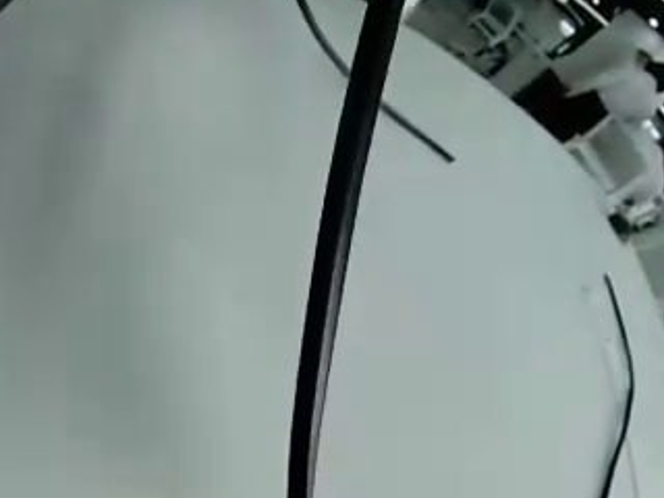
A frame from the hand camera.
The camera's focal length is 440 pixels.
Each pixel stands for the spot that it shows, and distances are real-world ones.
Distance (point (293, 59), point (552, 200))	0.406 m
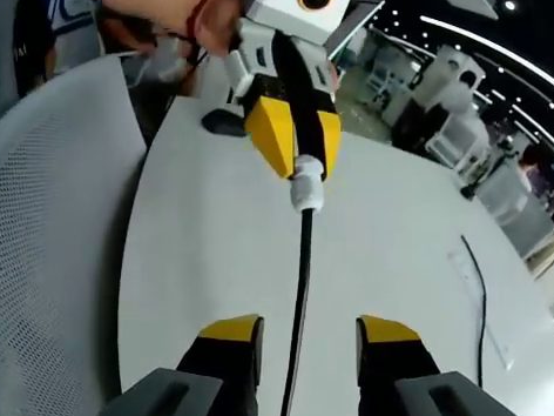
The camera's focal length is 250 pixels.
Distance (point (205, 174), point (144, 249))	0.159 m
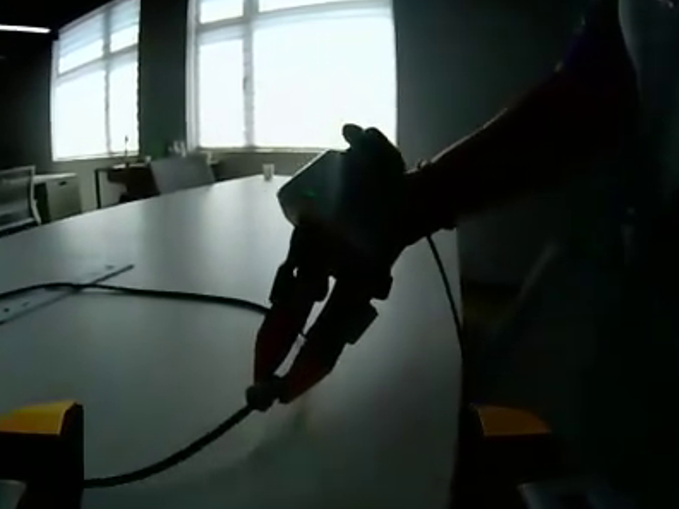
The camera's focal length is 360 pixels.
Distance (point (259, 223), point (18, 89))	5.724 m
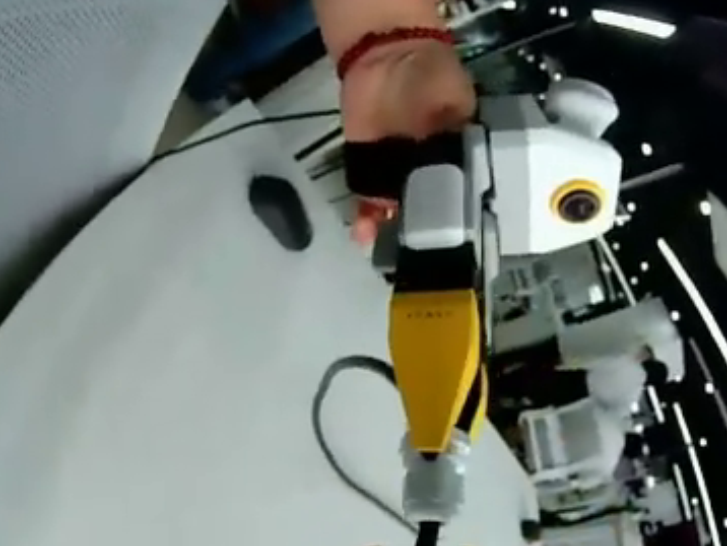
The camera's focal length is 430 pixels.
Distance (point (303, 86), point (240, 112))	1.269 m
